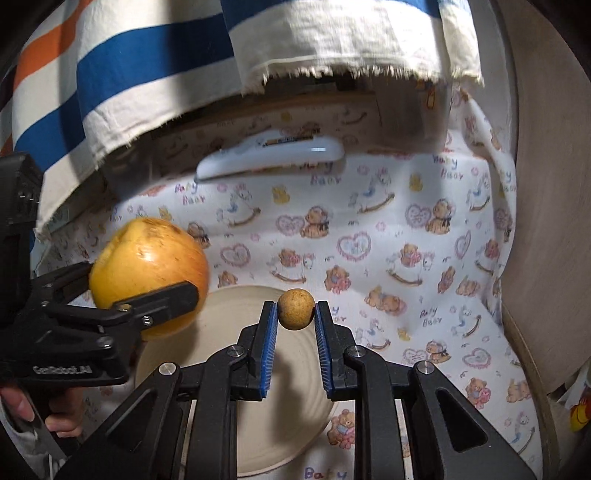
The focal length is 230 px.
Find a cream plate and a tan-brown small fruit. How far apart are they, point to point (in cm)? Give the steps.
Cream plate: pixel (222, 325), depth ~ 22.1 cm
Tan-brown small fruit: pixel (295, 309), depth ~ 11.4 cm
Difference in the image plane ~ 9.2 cm
Depth difference = 22.1 - 11.4 = 10.7 cm
Straight-line distance = sqrt(difference in the image plane**2 + depth difference**2) = sqrt(9.2**2 + 10.7**2) = 14.1 cm
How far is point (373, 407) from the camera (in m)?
0.048
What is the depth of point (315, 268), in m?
0.253
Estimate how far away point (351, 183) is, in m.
0.197
